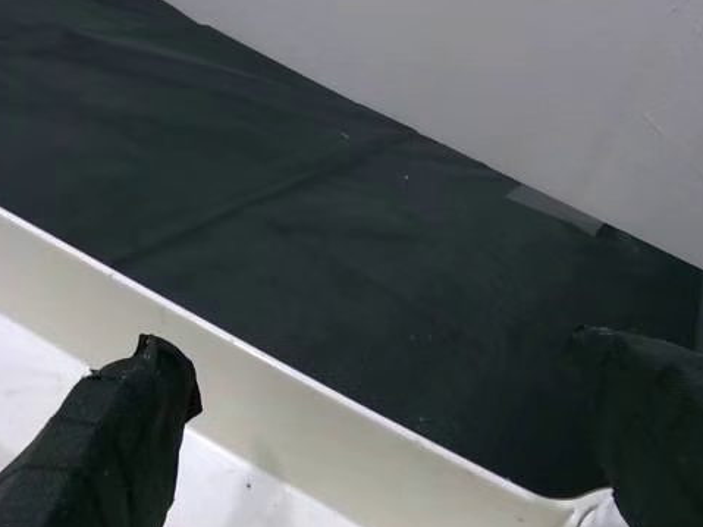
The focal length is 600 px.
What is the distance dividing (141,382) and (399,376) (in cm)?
16.9

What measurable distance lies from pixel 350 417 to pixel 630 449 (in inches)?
3.73

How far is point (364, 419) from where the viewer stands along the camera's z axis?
0.549ft

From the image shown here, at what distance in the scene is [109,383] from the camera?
79 millimetres

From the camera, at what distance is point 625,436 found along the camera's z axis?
8.6cm

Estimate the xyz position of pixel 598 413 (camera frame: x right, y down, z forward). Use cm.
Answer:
(3.9, 2.4, 9.4)

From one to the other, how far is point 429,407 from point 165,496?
0.509 feet

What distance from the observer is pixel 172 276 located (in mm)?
262

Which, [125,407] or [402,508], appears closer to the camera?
[125,407]

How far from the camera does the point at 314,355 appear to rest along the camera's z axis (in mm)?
242

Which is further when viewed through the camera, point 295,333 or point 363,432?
point 295,333

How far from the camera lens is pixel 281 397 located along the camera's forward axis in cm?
17.5

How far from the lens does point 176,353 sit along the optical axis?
97 millimetres

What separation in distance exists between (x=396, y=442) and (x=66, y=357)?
11.5cm

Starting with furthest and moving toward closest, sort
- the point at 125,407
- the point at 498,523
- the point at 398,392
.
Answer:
the point at 398,392 > the point at 498,523 > the point at 125,407

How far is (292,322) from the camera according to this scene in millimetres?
257

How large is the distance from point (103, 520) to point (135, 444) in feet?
0.04

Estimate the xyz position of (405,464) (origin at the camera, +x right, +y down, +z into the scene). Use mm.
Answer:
(15, 57, 167)

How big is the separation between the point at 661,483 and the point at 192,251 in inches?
9.25

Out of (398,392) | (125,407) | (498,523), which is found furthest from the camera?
(398,392)

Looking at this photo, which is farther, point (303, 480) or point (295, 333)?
point (295, 333)

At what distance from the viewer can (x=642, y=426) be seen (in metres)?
0.08

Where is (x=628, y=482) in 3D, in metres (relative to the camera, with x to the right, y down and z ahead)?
(0.039, 0.031, 0.084)
